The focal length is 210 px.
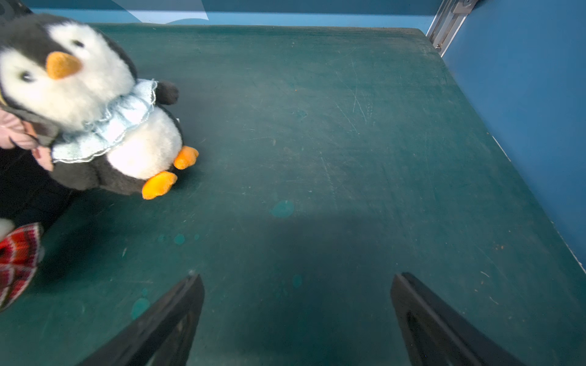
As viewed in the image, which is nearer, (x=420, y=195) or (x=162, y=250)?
(x=162, y=250)

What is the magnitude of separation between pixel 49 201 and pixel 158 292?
0.109 meters

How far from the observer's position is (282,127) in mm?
238

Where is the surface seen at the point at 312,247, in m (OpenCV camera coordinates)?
(0.017, 0.054, 0.168)

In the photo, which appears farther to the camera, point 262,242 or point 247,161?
point 247,161

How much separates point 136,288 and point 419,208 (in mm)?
239

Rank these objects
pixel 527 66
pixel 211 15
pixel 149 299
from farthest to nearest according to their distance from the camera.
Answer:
pixel 211 15 → pixel 527 66 → pixel 149 299

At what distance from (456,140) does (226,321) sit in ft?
0.953

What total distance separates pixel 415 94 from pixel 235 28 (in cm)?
31.1

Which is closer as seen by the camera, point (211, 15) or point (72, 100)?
point (72, 100)

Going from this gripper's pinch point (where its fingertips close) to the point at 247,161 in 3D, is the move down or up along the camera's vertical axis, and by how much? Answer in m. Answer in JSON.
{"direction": "up", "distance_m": 0.065}

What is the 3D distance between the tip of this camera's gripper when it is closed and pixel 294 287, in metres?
0.062

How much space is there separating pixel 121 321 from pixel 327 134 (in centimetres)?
22.7

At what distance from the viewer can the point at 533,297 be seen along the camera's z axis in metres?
0.156

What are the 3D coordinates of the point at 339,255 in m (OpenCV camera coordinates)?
(0.038, 0.060, 0.165)

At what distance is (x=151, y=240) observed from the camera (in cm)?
16.6

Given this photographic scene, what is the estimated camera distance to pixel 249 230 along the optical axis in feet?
0.569

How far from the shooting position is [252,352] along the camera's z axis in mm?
132

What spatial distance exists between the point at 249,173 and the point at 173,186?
0.071 m

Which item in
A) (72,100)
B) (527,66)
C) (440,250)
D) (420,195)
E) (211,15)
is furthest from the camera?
(211,15)

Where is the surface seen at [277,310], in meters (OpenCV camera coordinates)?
(-0.010, 0.088, 0.144)

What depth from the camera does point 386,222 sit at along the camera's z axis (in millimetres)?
182

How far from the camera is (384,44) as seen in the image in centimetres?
34.7

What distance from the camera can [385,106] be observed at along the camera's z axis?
0.870ft

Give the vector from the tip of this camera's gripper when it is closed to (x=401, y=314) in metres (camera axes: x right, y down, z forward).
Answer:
(0.047, 0.005, -0.007)

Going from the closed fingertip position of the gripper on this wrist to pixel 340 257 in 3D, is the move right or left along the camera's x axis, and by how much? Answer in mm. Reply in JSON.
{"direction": "right", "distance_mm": 38}

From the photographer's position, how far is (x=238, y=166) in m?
0.207
